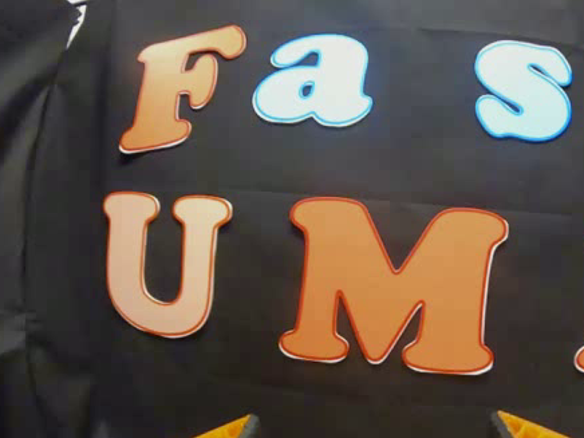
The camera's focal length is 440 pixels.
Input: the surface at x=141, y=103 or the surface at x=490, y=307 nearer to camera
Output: The surface at x=490, y=307
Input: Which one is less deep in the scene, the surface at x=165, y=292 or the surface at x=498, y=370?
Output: The surface at x=498, y=370
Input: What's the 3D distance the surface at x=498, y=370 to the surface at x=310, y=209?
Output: 0.47 m
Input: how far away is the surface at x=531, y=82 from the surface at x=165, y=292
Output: 0.89 m
